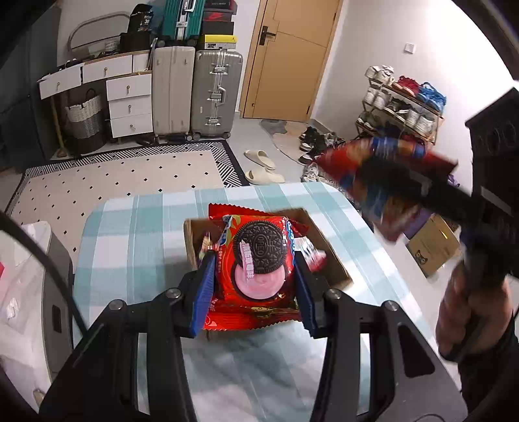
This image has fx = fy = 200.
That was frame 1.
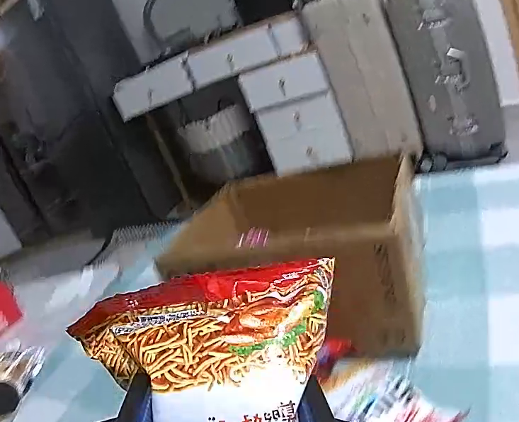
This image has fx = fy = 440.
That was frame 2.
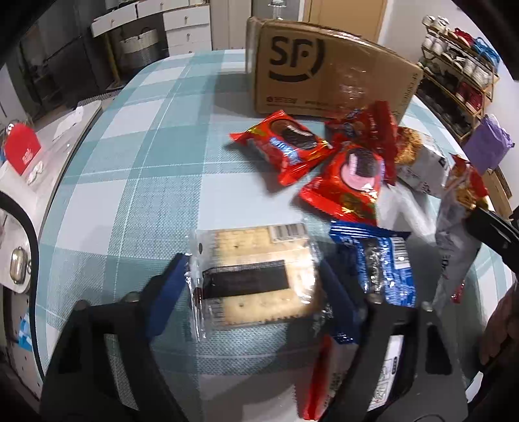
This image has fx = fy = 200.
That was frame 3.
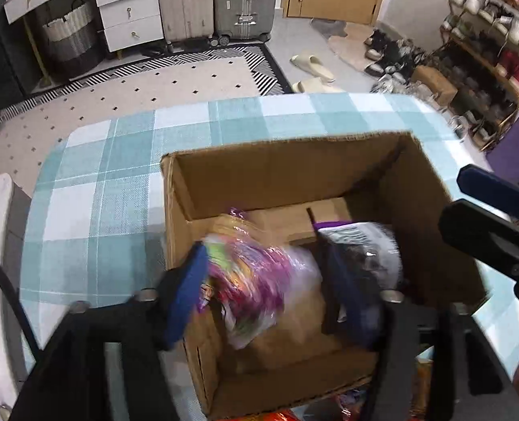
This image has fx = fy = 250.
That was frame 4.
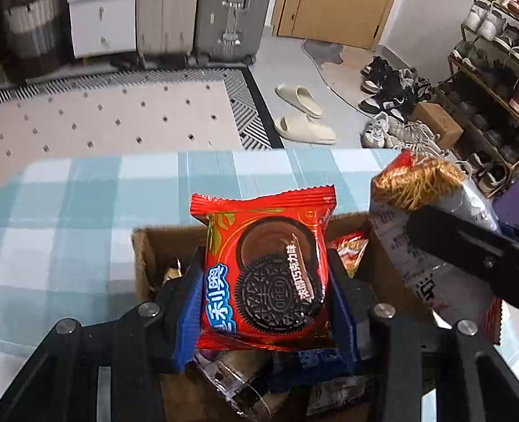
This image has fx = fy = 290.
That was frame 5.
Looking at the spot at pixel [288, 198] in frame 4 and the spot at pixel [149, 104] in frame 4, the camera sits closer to the spot at pixel [288, 198] in frame 4.
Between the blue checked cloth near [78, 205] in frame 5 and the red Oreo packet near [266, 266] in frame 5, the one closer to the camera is the red Oreo packet.
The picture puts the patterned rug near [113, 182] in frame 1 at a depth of 122.8cm.
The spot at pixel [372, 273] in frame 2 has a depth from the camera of 28.5cm.
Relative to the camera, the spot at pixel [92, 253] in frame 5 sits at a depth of 31.9cm.
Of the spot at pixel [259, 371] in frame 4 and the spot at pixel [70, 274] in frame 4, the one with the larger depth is the spot at pixel [70, 274] in frame 4.
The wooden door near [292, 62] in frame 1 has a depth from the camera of 202.6cm.
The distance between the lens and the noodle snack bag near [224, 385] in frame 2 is 10.2cm.
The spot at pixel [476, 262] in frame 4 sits 14.6cm from the camera.
